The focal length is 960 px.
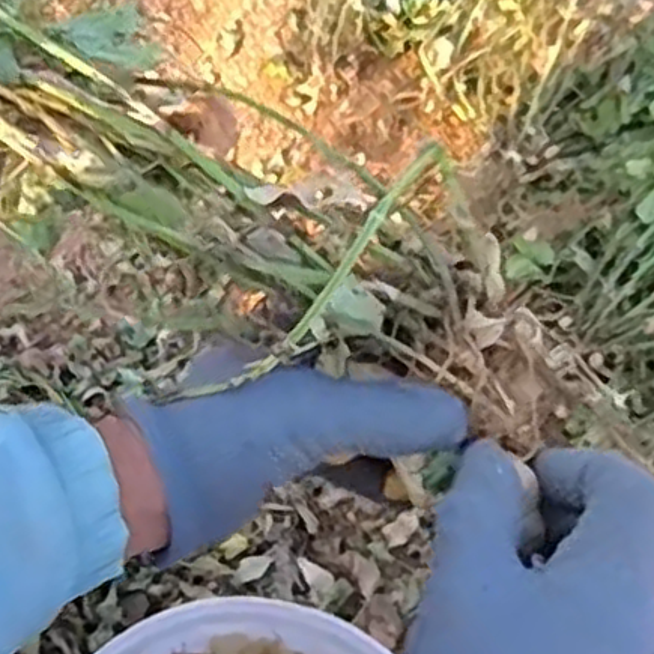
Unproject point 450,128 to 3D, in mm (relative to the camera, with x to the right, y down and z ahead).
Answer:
(115, -190, 924)

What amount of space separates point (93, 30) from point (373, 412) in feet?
0.608

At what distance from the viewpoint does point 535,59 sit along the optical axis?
85.8 cm

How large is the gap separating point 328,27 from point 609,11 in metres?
0.263

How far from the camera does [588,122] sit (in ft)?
3.000

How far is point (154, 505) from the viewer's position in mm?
316

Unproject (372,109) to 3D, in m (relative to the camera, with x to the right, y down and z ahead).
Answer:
(0.042, -0.212, 0.931)

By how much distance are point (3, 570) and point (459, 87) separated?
0.694 meters

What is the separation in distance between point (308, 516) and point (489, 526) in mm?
489

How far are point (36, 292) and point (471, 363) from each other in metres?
0.681

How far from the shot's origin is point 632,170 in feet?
2.576

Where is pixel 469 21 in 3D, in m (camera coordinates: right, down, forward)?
(0.127, -0.277, 0.875)

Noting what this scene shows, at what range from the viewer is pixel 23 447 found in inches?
11.75

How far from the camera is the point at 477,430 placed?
0.345m

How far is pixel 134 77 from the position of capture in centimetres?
36.8

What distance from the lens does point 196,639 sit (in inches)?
23.42

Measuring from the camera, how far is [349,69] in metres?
0.945

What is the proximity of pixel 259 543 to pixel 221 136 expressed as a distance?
0.496 metres
